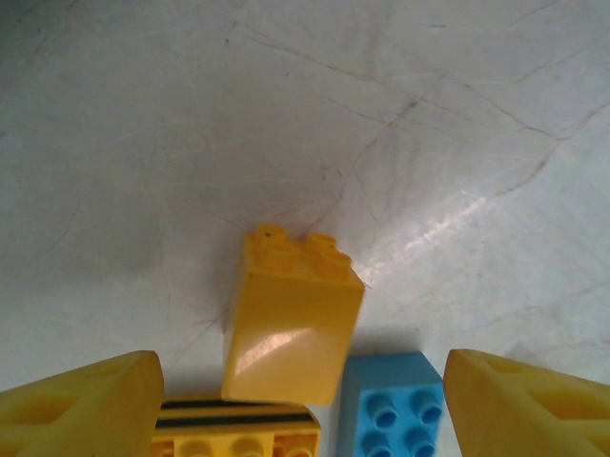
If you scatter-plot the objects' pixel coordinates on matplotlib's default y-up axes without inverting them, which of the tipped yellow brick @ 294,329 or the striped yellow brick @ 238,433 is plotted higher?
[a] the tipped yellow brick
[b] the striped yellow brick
[b]
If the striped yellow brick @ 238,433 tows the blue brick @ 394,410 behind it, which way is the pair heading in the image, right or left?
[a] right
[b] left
[b]
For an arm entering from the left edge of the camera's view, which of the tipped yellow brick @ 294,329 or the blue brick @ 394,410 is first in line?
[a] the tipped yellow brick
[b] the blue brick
[a]
